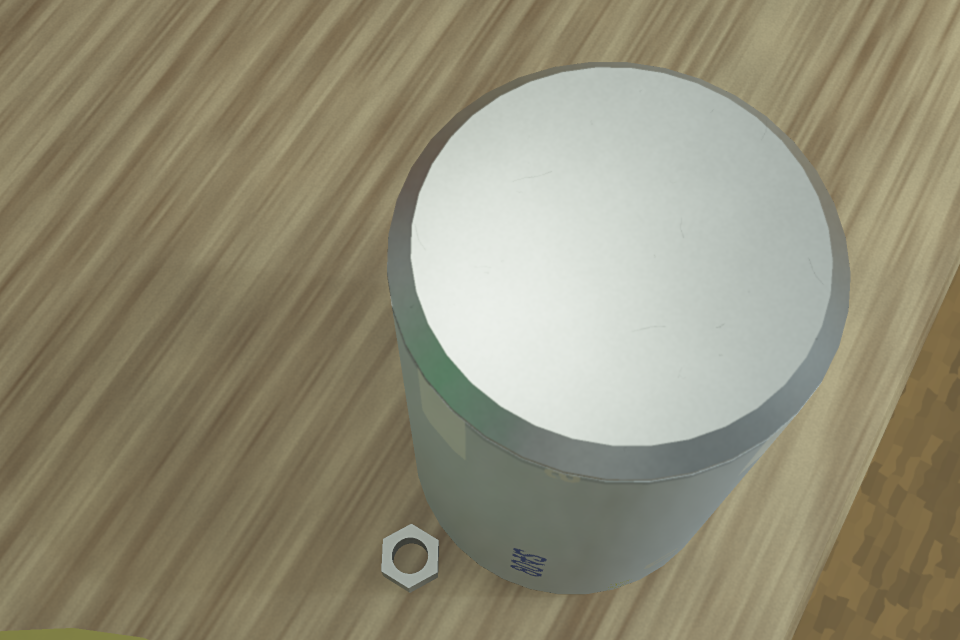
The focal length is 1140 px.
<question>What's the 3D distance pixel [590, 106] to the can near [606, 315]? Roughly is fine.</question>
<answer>0.04 m</answer>
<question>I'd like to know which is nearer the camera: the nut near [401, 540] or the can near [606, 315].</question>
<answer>the can</answer>
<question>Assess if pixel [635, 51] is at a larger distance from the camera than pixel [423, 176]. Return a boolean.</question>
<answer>true</answer>
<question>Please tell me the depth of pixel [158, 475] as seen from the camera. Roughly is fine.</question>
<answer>0.28 m</answer>
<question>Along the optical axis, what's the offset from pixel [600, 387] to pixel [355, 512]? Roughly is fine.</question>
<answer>0.10 m</answer>
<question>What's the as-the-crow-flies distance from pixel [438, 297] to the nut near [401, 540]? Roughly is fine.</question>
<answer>0.11 m</answer>
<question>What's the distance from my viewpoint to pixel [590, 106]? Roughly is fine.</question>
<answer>0.19 m</answer>
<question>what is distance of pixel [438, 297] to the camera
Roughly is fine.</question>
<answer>0.18 m</answer>
